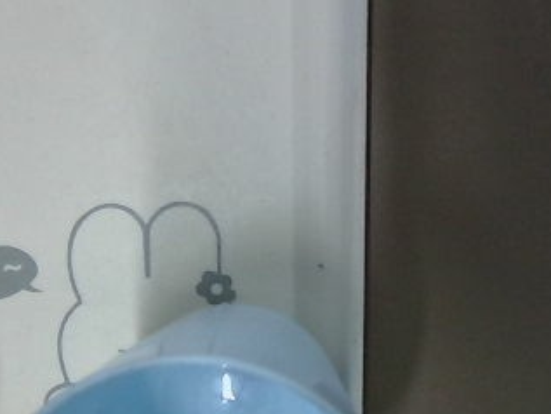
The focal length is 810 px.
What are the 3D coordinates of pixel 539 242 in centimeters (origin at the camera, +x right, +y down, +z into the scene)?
(7.3, 1.0, 21.9)

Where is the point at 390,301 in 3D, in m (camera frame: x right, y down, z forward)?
(0.032, 0.027, 0.224)

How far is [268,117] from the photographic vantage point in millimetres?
217

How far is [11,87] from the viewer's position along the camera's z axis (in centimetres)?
22.1

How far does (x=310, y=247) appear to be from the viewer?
0.221 meters

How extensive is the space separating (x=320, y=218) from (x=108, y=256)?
0.059 metres

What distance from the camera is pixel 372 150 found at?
8.62 inches

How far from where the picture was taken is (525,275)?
221mm

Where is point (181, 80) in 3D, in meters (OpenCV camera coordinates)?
(-0.025, -0.033, 0.218)

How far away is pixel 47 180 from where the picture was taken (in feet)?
0.732

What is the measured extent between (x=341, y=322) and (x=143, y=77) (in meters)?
0.085

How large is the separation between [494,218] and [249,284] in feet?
0.230

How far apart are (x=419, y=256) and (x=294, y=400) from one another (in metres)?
0.054

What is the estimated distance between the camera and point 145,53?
0.218 meters

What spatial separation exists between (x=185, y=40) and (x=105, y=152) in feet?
0.120

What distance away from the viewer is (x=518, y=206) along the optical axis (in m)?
0.219

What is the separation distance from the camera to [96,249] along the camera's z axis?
0.225 m

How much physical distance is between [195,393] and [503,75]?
0.399 feet
